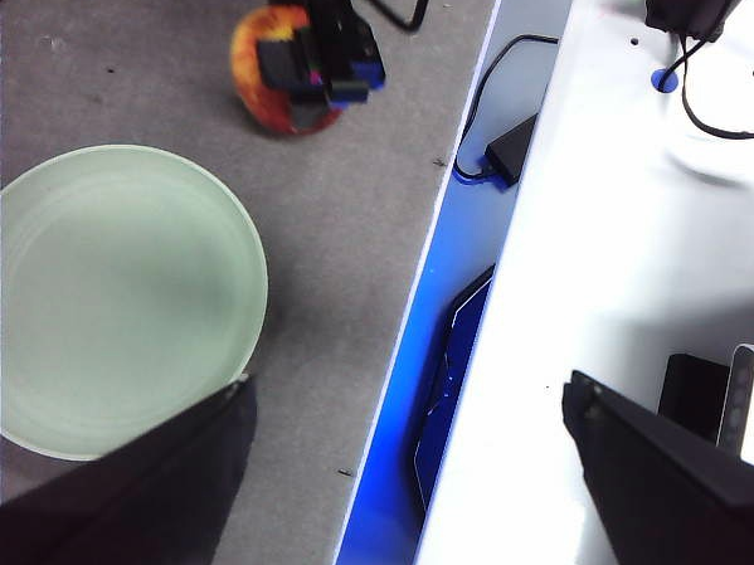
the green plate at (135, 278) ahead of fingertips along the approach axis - 24.0 cm
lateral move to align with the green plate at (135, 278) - left: 18.3 cm
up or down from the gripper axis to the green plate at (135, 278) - down
